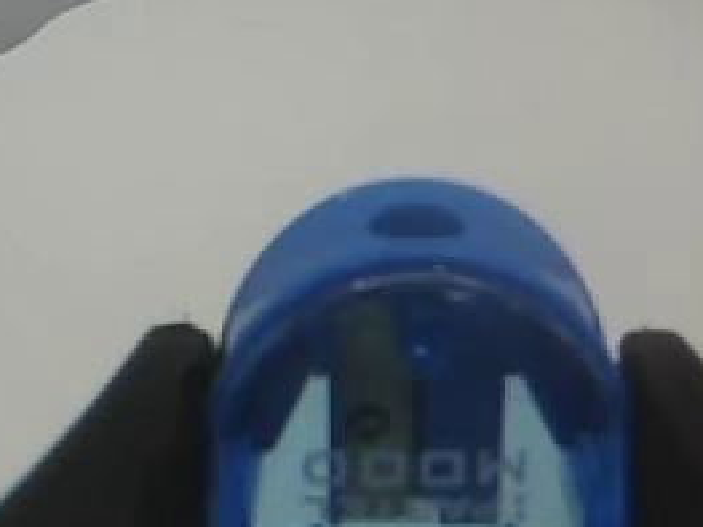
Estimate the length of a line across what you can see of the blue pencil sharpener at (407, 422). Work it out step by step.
Physical size: about 3.4 cm
Edges: (212, 422), (626, 422)
Size in the image = 626 - 212 = 414 px
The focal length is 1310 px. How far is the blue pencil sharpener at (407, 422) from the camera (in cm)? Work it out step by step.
Distance = focal length * physical size / size in the image = 1310 * 3.4 / 414 = 10.8 cm
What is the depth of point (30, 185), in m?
0.73
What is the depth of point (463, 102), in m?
0.75
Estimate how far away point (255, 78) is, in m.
0.80
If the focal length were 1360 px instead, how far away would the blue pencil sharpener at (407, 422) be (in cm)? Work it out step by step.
Distance = focal length * physical size / size in the image = 1360 * 3.4 / 414 = 11.2 cm
